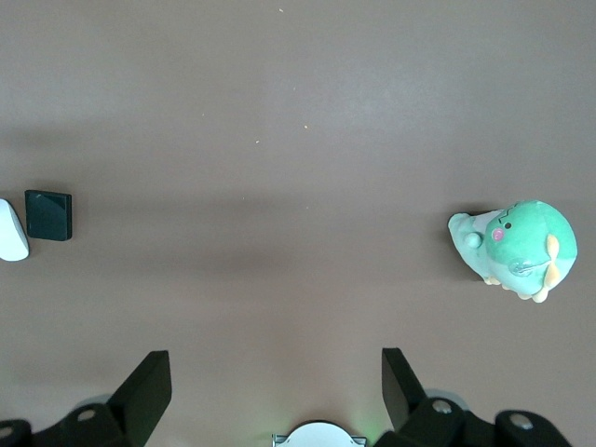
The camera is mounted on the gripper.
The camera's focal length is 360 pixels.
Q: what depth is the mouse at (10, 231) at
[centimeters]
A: The distance from the camera to the mouse at (10, 231) is 61.6 centimetres.
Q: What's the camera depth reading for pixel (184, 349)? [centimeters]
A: In this image, the depth of pixel (184, 349) is roughly 68.0 centimetres.
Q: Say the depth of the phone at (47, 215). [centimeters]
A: The photo places the phone at (47, 215) at a depth of 61.6 centimetres.
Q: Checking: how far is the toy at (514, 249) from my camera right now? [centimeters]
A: The estimated depth of the toy at (514, 249) from the camera is 45.0 centimetres.
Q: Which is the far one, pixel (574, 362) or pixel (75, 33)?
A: Checking pixel (574, 362) against pixel (75, 33), the farther from the camera turns out to be pixel (574, 362).
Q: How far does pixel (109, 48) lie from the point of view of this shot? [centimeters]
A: Pixel (109, 48) lies at roughly 57.1 centimetres from the camera.
